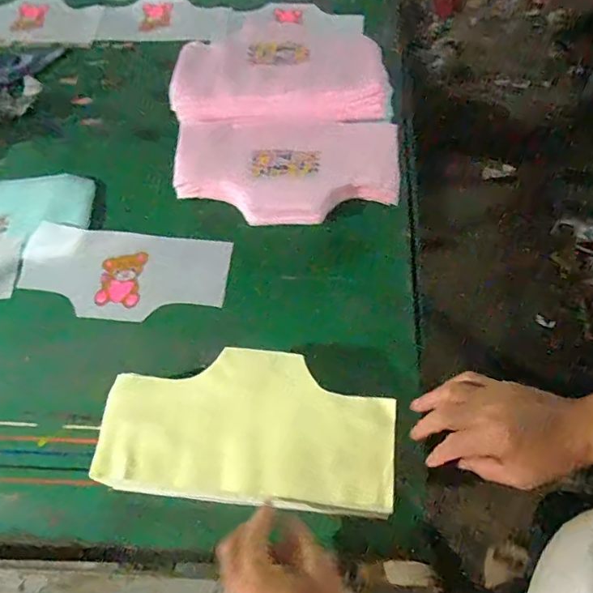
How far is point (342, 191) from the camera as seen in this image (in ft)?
2.29

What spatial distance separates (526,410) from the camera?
1.430 ft

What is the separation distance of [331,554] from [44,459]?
1.140ft

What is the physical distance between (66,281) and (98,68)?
46.7 centimetres

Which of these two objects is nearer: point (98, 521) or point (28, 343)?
point (98, 521)

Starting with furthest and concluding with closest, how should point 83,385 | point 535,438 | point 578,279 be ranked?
point 578,279 > point 83,385 > point 535,438

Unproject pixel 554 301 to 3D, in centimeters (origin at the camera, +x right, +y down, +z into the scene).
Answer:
(53.6, 1.1, 94.9)

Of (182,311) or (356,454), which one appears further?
(182,311)

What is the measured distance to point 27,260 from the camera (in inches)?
26.86

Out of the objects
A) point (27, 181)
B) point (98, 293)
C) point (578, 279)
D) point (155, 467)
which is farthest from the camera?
point (578, 279)

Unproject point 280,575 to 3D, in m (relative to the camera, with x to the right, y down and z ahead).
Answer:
(-0.013, 0.231, 0.381)

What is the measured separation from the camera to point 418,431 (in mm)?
486

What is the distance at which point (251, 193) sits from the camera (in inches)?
27.21

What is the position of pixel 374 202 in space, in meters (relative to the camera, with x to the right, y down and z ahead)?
(0.118, -0.141, 0.707)

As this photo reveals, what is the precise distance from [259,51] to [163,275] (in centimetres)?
42.1

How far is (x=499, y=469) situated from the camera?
439mm

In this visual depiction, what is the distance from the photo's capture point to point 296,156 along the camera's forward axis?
27.81 inches

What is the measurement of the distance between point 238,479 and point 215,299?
0.865 feet

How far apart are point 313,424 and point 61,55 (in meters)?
0.85

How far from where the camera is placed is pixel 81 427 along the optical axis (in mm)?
570

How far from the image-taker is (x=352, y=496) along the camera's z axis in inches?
18.04

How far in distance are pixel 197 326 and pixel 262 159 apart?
0.27 meters

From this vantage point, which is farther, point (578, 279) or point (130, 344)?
point (578, 279)
